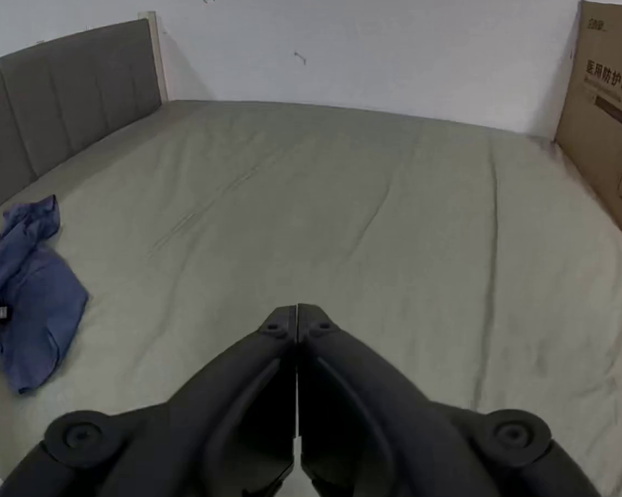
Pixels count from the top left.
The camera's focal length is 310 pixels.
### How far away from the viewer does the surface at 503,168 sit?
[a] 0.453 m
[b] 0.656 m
b

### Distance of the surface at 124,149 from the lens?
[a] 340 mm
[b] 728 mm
b

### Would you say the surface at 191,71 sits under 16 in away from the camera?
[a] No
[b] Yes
a

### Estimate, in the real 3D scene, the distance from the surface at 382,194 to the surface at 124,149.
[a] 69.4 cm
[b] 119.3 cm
a

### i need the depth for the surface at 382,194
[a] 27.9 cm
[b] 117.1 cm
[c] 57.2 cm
c

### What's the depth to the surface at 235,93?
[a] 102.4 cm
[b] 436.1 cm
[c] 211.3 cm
a

